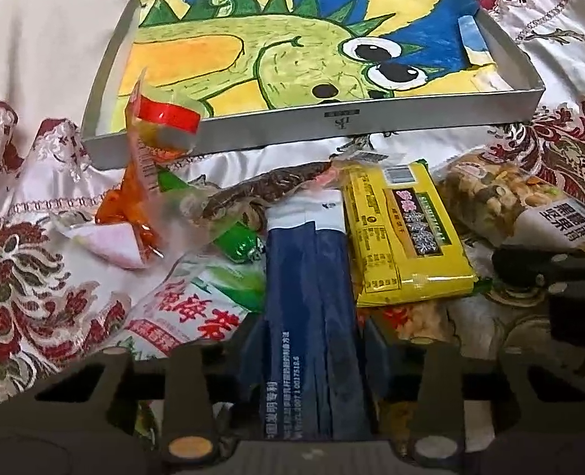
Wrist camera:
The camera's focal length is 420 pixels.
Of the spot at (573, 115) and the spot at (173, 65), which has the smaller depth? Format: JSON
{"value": "spot at (573, 115)"}
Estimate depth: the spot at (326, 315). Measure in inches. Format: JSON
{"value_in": 6.0}
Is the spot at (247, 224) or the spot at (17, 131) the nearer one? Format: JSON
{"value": "spot at (247, 224)"}
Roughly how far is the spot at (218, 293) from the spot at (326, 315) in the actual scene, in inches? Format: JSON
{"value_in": 2.2}
